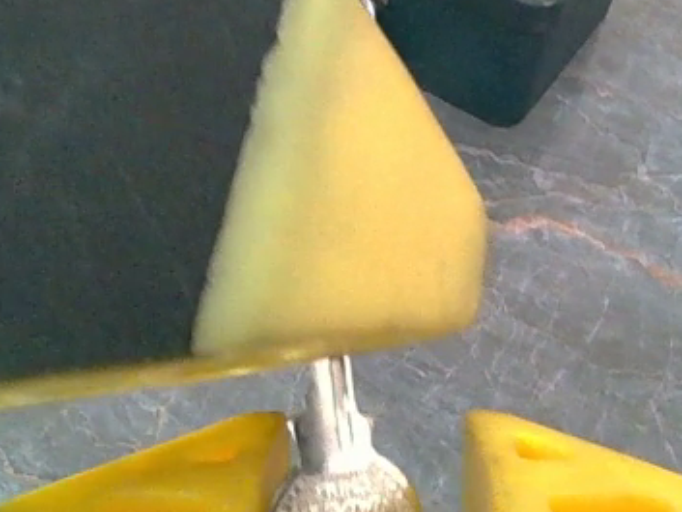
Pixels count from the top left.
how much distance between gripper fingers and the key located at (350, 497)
1.8 centimetres
